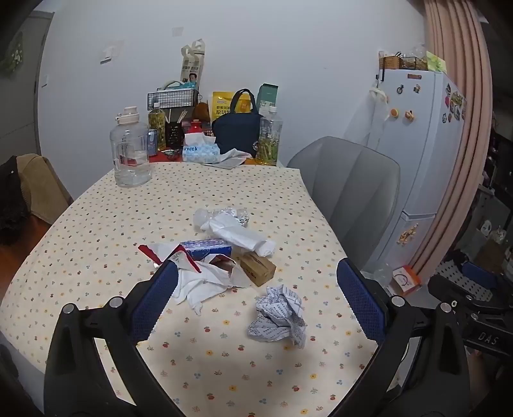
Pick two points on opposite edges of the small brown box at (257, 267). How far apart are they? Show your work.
Real size ≈ 5.3 cm
Endpoints: (244, 254), (269, 279)
Size in the image = √((269 - 244)² + (279 - 254)²) = 35 px
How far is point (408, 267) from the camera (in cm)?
114.3
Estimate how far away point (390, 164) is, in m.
0.560
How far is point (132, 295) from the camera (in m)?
0.064
